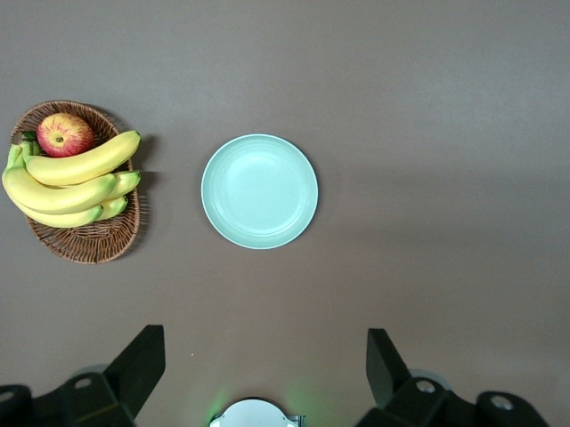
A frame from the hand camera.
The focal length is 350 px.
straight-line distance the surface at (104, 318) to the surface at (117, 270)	108 millimeters.
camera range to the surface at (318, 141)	588 millimeters.
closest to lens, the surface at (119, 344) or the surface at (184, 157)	The surface at (184, 157).
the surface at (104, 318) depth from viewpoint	678 millimeters.
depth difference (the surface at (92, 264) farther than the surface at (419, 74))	90 millimeters.
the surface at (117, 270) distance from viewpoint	652 millimeters.
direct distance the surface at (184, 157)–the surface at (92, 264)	278 millimeters.
